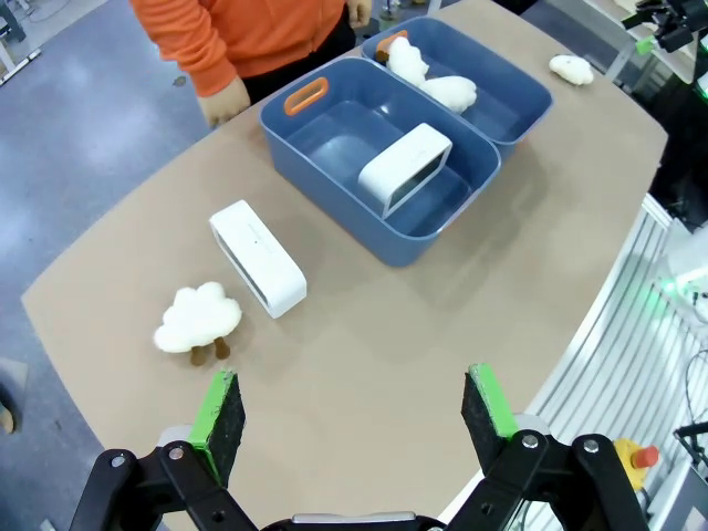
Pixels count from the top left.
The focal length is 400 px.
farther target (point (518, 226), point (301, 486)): point (518, 226)
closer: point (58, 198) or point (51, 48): point (58, 198)
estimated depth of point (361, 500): 403 millimeters
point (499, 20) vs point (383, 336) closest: point (383, 336)
